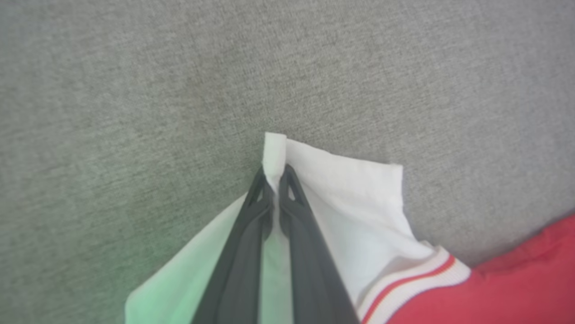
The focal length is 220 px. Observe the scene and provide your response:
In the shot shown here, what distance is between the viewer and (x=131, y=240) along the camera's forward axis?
88 millimetres

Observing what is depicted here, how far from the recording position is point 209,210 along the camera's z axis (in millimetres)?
93

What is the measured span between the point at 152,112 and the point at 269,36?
5.8 centimetres

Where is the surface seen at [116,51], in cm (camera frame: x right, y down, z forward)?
(-6.8, -4.4, 8.4)

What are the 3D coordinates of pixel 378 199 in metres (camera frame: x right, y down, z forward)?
(0.042, 0.017, 0.103)

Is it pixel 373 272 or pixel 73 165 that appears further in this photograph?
pixel 373 272

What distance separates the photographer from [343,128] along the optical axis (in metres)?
0.100

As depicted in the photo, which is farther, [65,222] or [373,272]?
[373,272]

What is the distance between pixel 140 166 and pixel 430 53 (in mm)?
142

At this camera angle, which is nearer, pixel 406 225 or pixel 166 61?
pixel 166 61

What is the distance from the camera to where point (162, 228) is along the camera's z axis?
0.090 m

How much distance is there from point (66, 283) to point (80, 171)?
46mm

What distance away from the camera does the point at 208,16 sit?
0.294 ft

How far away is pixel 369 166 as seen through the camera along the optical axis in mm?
101

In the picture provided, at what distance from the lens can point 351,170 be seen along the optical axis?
3.94 inches

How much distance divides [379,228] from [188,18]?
12.3cm

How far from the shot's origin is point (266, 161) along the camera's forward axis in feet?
0.306

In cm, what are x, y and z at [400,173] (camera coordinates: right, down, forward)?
(5.3, 0.5, 10.4)

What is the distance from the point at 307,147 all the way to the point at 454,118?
7.9cm

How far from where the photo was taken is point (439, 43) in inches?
4.22

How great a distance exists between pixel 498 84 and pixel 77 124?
0.202 m
